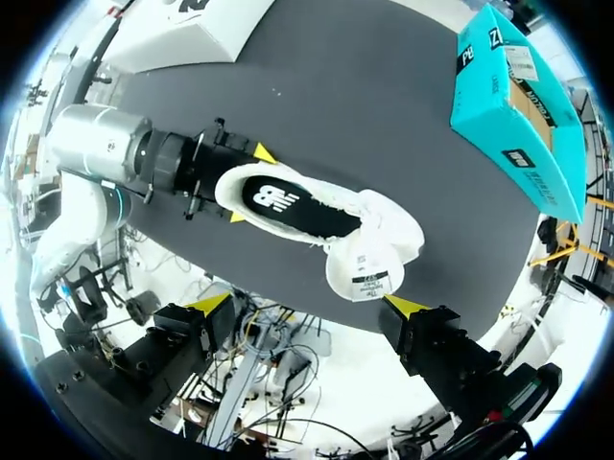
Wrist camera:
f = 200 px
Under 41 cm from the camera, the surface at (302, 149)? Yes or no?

yes

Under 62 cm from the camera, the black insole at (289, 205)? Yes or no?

yes

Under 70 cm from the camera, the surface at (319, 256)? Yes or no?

yes

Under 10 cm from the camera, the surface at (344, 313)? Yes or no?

no

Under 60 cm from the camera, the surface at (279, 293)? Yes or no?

yes

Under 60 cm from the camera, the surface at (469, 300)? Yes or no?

yes

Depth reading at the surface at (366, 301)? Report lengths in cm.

~33.8 cm

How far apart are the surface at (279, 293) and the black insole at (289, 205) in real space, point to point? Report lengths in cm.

~17.0 cm

